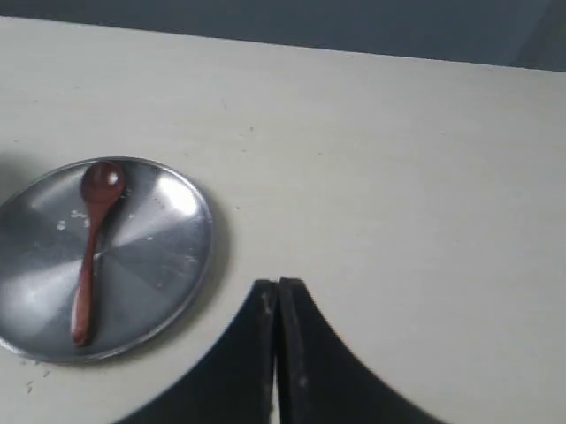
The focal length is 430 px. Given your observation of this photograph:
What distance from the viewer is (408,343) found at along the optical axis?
1.209 feet

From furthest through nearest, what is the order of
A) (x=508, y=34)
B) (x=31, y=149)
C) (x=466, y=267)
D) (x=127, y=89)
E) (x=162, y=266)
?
(x=508, y=34) → (x=127, y=89) → (x=31, y=149) → (x=466, y=267) → (x=162, y=266)

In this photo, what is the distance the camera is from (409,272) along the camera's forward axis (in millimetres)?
411

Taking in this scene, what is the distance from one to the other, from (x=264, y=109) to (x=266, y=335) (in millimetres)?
465

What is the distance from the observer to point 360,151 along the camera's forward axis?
504 millimetres

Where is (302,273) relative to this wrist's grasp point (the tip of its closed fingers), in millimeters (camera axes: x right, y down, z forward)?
(20, 40, 280)

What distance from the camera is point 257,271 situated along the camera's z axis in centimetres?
39.7

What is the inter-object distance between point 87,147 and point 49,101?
3.66 inches

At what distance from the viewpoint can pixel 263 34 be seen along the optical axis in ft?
2.947

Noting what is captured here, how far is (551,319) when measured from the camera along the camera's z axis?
1.293ft

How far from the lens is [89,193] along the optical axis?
41.5cm

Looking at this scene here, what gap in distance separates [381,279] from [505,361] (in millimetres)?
118

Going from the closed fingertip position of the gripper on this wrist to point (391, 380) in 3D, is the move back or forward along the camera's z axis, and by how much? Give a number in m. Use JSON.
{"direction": "forward", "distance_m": 0.229}

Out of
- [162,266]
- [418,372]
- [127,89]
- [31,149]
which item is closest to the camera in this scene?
[418,372]

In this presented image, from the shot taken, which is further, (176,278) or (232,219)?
(232,219)

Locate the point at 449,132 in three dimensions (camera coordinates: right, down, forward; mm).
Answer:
(207, -77, 539)

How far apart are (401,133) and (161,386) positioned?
37.7 cm

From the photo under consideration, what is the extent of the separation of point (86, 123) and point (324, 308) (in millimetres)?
331

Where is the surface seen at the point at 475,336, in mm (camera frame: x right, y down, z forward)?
(167, 122, 378)

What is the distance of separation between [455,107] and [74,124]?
1.523 ft

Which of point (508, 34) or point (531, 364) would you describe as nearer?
point (531, 364)

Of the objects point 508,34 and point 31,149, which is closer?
point 31,149

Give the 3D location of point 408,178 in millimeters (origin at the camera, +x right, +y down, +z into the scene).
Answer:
(140, -18, 484)

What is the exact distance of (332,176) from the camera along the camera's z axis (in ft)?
1.563

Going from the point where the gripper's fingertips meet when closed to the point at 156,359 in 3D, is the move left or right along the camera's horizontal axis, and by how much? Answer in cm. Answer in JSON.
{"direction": "left", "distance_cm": 9.7}

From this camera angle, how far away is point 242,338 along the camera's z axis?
8.4 centimetres

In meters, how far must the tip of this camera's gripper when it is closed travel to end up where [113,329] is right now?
0.275
